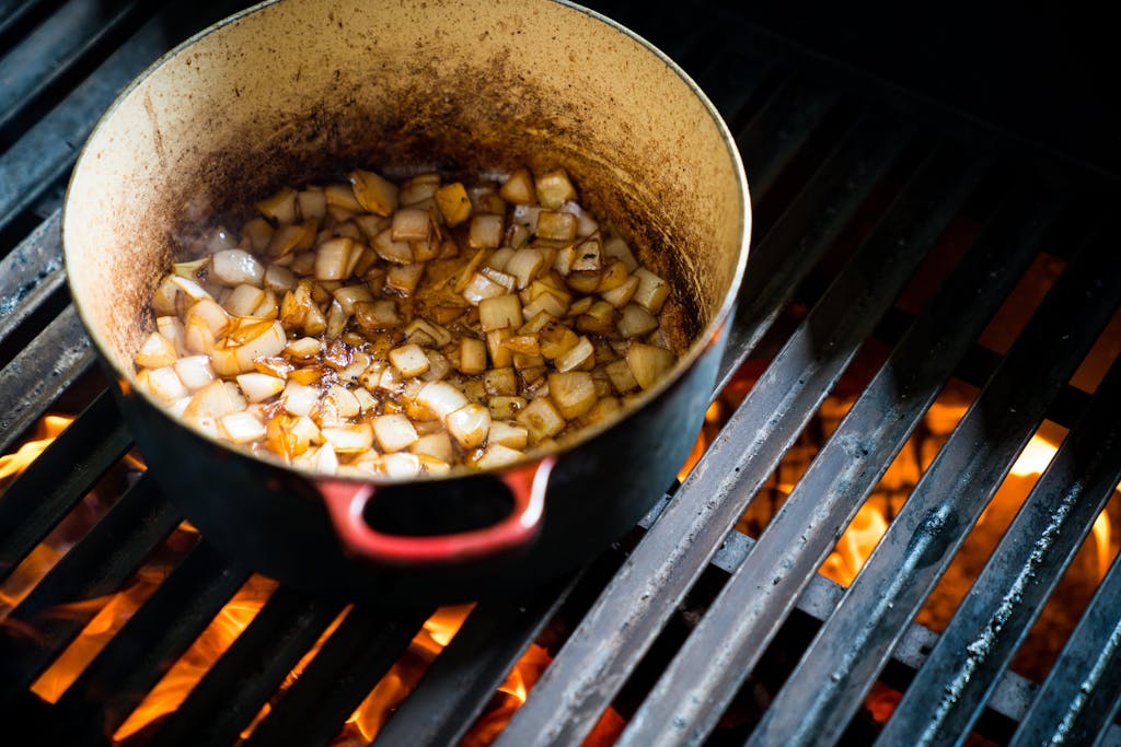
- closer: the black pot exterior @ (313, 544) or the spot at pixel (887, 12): black pot exterior @ (313, 544)
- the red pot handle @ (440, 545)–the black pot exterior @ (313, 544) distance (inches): 2.2
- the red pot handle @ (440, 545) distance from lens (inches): 21.2
